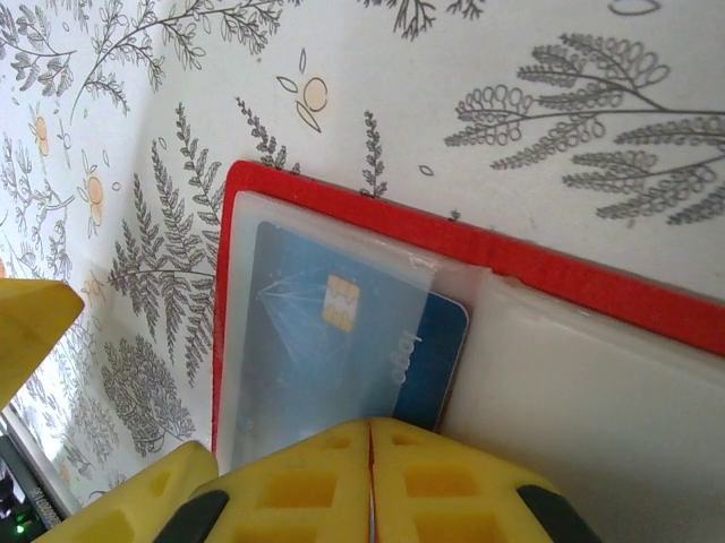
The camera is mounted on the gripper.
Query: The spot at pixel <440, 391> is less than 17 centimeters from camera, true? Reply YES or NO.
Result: YES
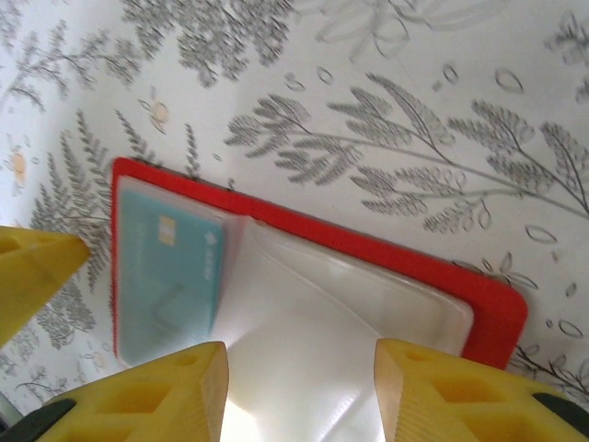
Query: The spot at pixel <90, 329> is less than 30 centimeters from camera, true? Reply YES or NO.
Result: YES
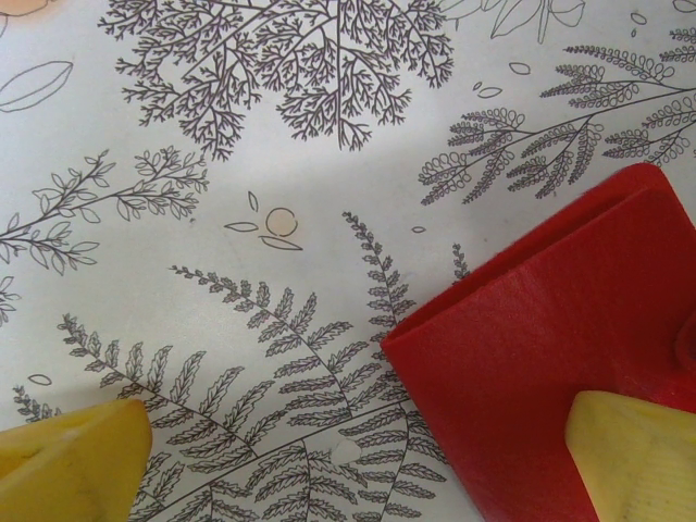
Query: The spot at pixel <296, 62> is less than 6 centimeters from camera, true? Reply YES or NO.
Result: NO
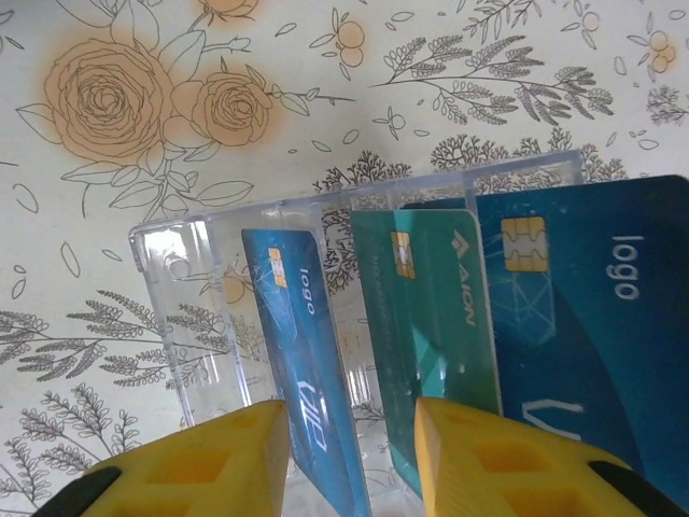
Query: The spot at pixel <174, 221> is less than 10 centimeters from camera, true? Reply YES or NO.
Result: NO
